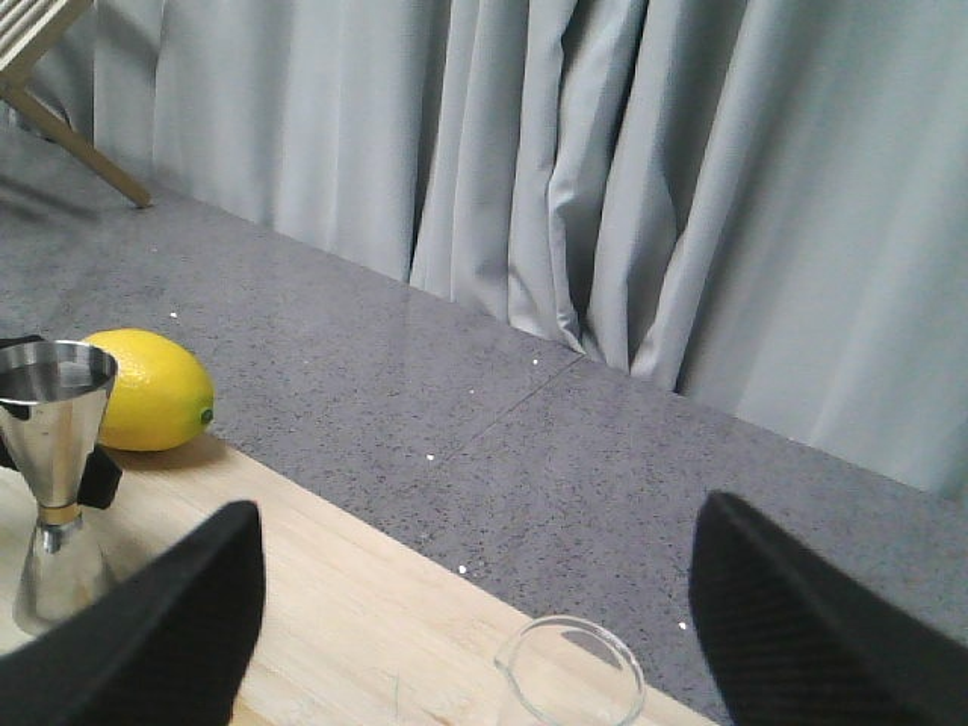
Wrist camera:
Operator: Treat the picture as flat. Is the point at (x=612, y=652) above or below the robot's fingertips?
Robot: Below
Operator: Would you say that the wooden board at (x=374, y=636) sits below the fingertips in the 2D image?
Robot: Yes
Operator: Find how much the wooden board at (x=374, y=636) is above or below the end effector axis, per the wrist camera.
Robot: Down: 16.6 cm
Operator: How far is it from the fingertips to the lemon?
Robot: 31.8 cm
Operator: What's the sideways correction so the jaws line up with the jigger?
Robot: Left: 16.2 cm
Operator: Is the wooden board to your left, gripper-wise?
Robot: Yes
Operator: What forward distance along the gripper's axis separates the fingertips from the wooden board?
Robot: 16.8 cm
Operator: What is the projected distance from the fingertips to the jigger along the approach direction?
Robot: 16.2 cm
